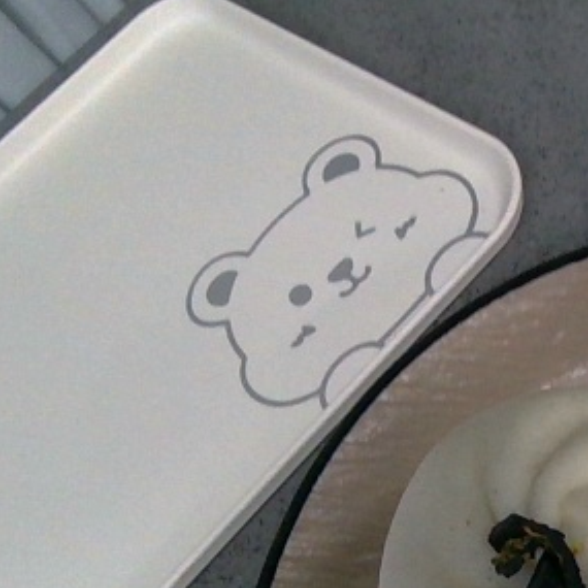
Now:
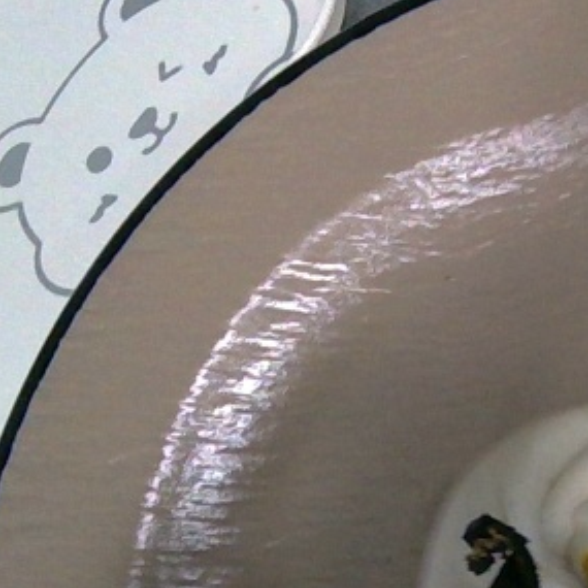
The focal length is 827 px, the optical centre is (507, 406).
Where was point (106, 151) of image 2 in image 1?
[306, 289]
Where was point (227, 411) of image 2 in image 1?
hidden
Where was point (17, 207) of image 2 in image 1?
[225, 324]
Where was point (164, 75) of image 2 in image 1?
[359, 233]
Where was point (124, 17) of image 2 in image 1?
[326, 179]
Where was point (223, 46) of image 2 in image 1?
[413, 217]
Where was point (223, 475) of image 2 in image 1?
hidden
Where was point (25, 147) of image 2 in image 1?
[233, 274]
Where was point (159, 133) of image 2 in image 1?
[355, 280]
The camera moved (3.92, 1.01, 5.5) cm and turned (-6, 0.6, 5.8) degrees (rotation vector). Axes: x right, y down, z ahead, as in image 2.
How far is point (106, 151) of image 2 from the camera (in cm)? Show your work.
Same point in image 1: (306, 289)
Lens distortion: small
Corrected for the turn = (306, 289) rotated by (6, -0.6, -5.8) degrees = (277, 221)
Parallax in x = 277 − 106 = 171 px
Pixels from centre = 277 − 507 = -230 px
Depth = (focal length × move right − pixels from centre × move ahead) ÷ parallax = (827 × 3.92 − (-230) × 5.5) ÷ 171 = (3241.84 − (-1265)) ÷ 171 = 4506.84 ÷ 171 = 26.4 cm
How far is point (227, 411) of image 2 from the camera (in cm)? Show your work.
Same point in image 1: hidden, so can't triangulate
Depth ≈ 16.9 cm
